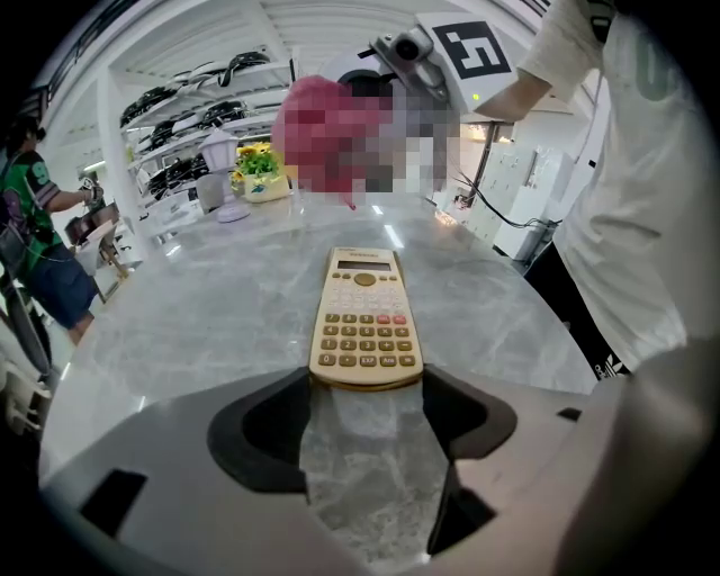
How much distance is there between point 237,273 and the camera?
0.572ft

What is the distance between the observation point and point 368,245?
24.6 cm

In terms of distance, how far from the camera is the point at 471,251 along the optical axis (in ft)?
0.90

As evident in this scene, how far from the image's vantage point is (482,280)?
20.6 cm

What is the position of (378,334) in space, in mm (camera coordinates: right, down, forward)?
(10, 34, 111)

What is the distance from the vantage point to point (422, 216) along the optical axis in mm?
401

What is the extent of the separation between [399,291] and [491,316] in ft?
0.36

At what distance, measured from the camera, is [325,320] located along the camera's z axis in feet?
0.38

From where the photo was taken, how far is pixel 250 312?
135 mm

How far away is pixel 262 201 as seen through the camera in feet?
1.31

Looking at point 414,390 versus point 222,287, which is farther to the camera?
point 222,287

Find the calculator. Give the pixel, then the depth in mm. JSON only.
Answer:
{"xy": [367, 317], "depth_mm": 121}

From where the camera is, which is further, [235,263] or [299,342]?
[235,263]

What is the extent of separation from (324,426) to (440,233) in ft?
1.16

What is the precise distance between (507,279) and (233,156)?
0.55 m

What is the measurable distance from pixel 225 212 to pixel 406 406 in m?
0.45

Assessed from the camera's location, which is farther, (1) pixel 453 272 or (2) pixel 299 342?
(1) pixel 453 272

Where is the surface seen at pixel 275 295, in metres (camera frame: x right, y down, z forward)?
(-0.087, 0.010, 0.155)
